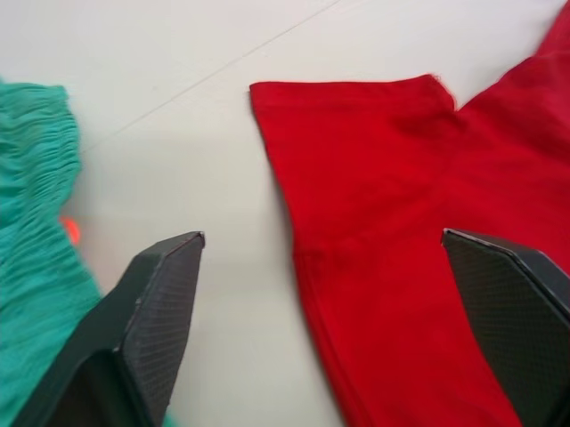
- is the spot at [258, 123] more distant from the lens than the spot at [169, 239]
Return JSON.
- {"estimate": true}
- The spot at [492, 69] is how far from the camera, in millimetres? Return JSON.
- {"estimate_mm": 256}
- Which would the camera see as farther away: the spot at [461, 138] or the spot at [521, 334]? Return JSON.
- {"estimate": "spot at [461, 138]"}
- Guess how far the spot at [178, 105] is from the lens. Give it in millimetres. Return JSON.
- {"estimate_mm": 209}
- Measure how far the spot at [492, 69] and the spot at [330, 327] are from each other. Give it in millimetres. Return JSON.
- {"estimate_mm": 234}
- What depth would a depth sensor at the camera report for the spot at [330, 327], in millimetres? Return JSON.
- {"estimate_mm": 140}
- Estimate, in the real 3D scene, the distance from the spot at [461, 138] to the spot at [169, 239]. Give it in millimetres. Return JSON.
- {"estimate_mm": 191}
